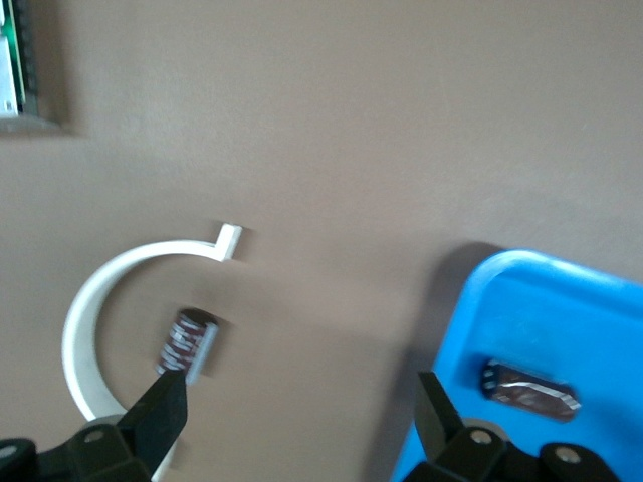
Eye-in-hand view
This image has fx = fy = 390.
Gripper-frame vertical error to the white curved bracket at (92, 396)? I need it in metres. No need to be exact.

0.06 metres down

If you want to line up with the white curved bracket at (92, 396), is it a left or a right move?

Left

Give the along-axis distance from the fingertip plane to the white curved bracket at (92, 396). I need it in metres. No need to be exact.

0.11 metres

